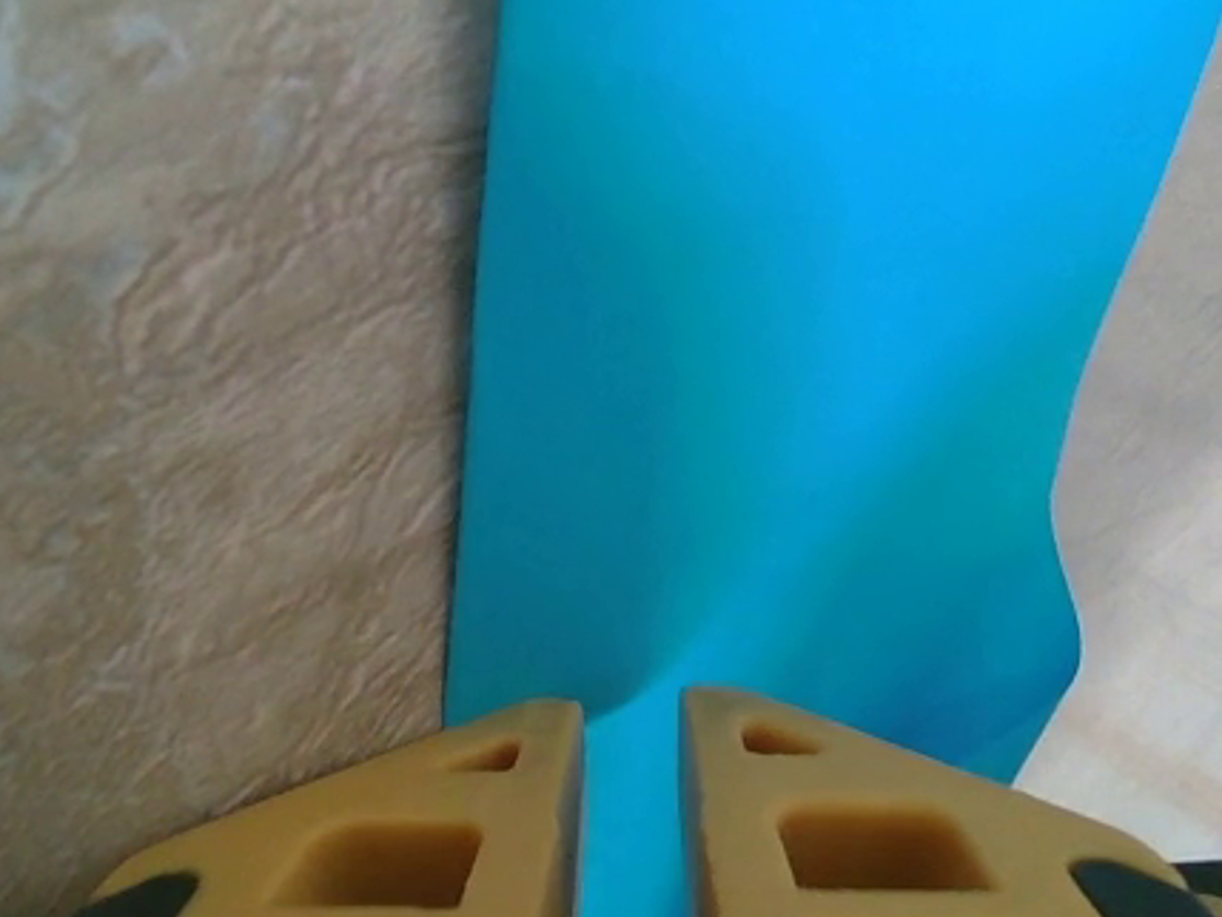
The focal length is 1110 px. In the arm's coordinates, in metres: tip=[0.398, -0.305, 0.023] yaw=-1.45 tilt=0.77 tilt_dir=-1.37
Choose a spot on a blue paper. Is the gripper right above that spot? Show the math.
Blue paper: pixel (855, 46)
Going straight down, the gripper lands at: (597, 718)
Error right in the image ≈ 0.025 m
Error up in the image ≈ 0.054 m
Image right, in the arm's axes = (cos(yaw), sin(yaw)) = (cos(-1.45), sin(-1.45)) = (0.121, -0.993)
Image up, in the arm's axes = (-sin(yaw), cos(yaw)) = (0.993, 0.121)
Move = error right × image right + error up × image up = 0.025 × (0.121, -0.993) + 0.054 × (0.993, 0.121) = (0.057, -0.018) m
Goal = tip + move = (0.398, -0.305) + (0.057, -0.018) = (0.455, -0.323) m
Distance to move = √(0.057² + (-0.018)²) = 0.060 m
Lined up (within 0.02 m)? 0.060 ≥ 0.02, so no
